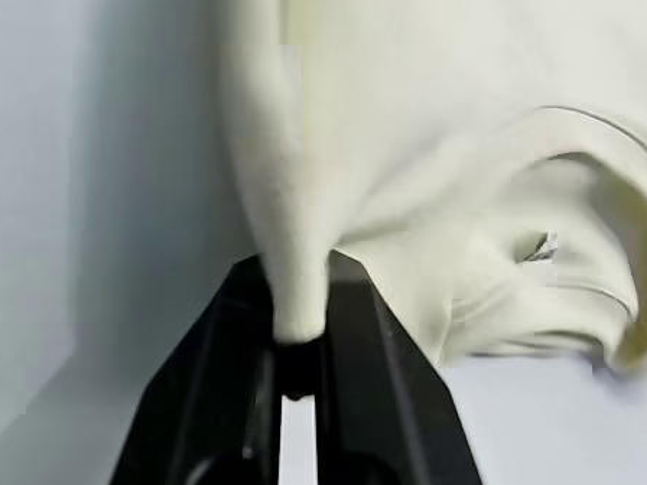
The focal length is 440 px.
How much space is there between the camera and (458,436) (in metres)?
0.059

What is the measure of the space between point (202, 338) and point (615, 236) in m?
0.159

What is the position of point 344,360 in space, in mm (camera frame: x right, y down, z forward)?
(3, 16, 62)

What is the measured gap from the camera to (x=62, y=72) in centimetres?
7.7

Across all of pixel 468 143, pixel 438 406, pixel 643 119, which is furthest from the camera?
pixel 643 119

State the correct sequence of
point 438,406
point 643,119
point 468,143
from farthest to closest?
point 643,119, point 468,143, point 438,406

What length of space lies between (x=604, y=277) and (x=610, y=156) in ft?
0.139

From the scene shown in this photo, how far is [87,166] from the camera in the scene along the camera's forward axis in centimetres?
7.9

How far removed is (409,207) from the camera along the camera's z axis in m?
0.107

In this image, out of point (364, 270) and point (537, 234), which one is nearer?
point (364, 270)

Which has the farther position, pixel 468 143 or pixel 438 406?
pixel 468 143

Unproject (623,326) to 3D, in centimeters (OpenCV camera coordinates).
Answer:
(11.0, 3.1, 16.8)

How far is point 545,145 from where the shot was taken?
0.141m

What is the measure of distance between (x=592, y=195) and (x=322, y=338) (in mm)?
133

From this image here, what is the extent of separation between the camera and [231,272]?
68mm

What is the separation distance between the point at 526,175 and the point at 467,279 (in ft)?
0.130

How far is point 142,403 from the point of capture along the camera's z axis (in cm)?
6.0

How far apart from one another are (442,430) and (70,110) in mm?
81

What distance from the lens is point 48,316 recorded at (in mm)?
78

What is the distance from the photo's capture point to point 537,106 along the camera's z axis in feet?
0.458

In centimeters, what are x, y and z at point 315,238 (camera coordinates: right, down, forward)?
(-0.1, -0.1, 7.1)

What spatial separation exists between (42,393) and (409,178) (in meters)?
0.087

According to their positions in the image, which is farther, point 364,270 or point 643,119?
point 643,119
